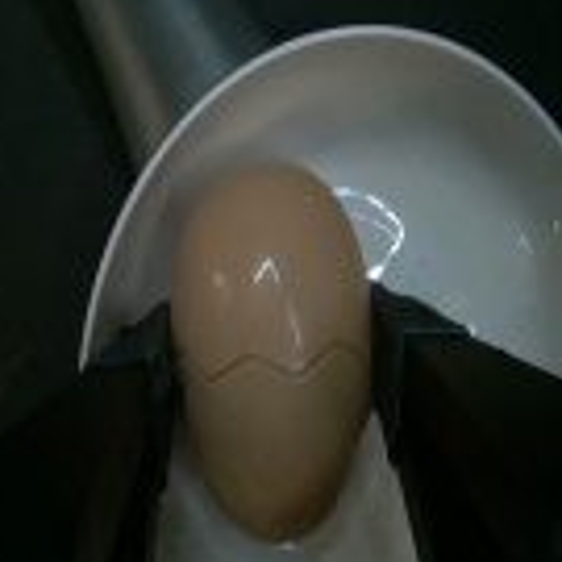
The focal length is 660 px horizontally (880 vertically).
how far is it the small white bowl at x=522, y=243 to the egg at x=272, y=339 About 0.067 m
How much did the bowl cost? Can't tell from the photo
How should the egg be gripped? Gently, around its sides
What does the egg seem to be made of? Smooth, shiny plastic, it seems
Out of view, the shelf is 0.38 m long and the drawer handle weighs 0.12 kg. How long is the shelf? 0.38 m
